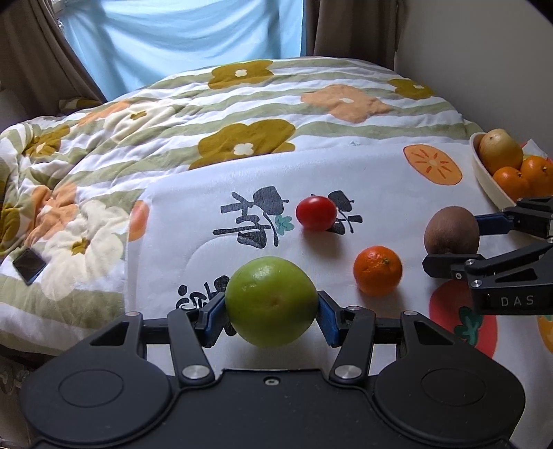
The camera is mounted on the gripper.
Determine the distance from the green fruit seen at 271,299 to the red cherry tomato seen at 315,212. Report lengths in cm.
about 10.4 cm
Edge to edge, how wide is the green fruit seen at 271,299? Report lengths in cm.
about 4.6 cm
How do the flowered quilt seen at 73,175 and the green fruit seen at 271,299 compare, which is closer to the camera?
the green fruit
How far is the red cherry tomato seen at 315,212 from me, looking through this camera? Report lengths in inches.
about 8.0 in
